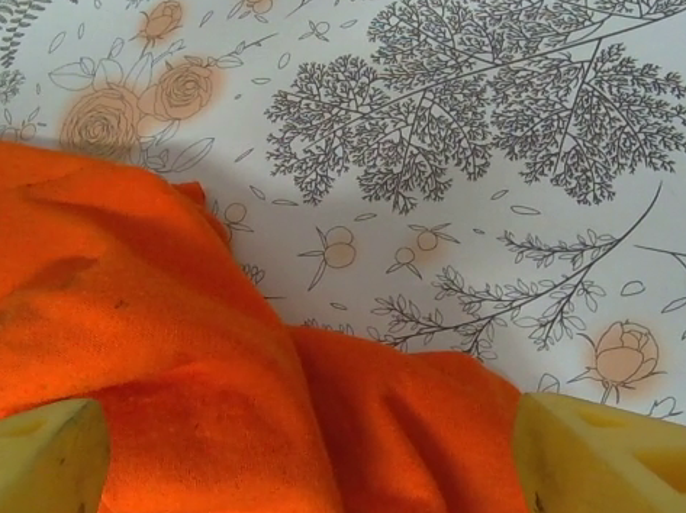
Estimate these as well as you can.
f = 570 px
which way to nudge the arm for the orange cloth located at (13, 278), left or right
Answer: My answer: left.
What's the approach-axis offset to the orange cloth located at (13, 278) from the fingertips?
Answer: 11.5 cm in the pointing direction.
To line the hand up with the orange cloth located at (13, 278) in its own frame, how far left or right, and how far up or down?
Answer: It's 11.1 cm left and 4.4 cm down.
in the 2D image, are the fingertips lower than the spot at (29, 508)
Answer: No.
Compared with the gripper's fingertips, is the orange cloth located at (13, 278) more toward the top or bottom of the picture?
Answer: The orange cloth located at (13, 278) is nearer the top of the picture than the gripper's fingertips.
